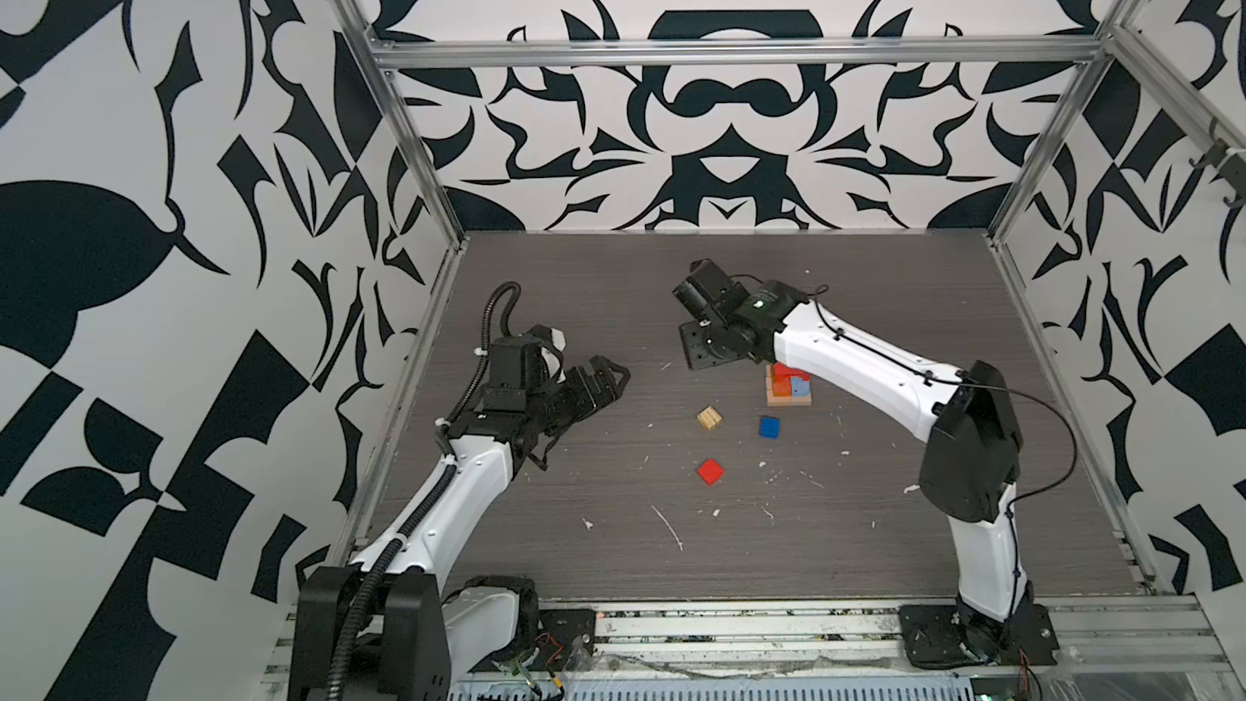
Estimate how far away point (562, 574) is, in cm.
81.1
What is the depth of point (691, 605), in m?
0.784
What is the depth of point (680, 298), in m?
0.700
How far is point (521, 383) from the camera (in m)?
0.675
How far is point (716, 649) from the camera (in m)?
0.748
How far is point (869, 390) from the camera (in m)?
0.556
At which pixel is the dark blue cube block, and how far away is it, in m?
(772, 427), 0.949 m
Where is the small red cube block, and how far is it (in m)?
(710, 471), 0.896 m
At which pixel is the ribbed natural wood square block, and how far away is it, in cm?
(709, 417), 94.7 cm
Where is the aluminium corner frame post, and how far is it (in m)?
(436, 186), 1.167 m
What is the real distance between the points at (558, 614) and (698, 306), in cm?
45.8
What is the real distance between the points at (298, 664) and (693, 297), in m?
0.470
